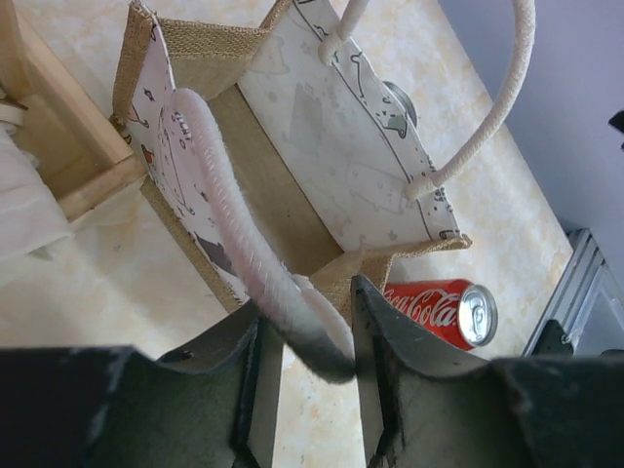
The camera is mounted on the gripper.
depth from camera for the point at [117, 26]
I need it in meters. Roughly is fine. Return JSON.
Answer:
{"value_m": 0.32}
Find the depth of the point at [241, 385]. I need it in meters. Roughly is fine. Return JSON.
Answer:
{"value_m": 0.06}
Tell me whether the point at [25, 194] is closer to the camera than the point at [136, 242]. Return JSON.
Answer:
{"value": true}
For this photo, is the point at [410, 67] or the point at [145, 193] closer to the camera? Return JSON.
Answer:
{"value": "point at [145, 193]"}
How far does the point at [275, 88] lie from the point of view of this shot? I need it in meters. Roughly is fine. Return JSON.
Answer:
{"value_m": 0.32}
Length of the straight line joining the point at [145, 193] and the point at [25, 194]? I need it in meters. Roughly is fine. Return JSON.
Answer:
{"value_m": 0.12}
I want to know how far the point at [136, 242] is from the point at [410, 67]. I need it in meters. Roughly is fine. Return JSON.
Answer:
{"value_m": 0.41}
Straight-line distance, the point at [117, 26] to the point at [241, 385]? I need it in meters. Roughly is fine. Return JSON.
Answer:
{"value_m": 0.36}
